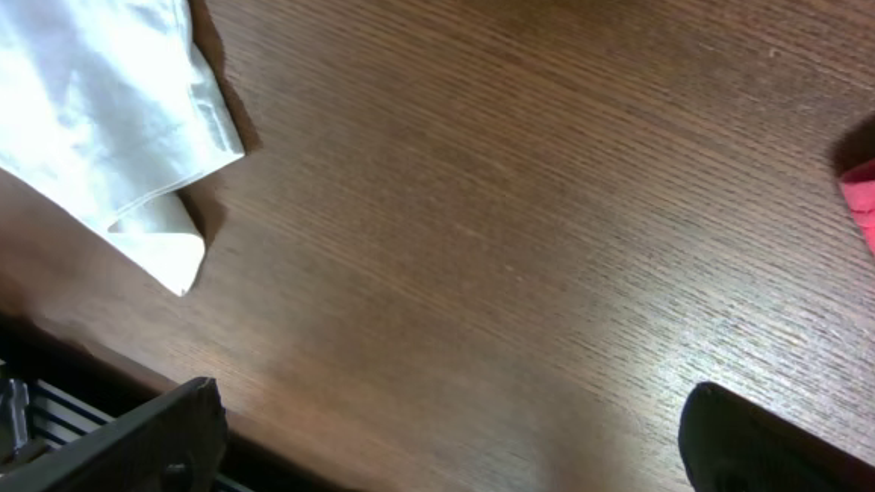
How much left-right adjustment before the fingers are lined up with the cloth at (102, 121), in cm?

15.8 cm left

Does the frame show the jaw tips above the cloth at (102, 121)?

no

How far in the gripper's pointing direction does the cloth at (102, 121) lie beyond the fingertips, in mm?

145 mm

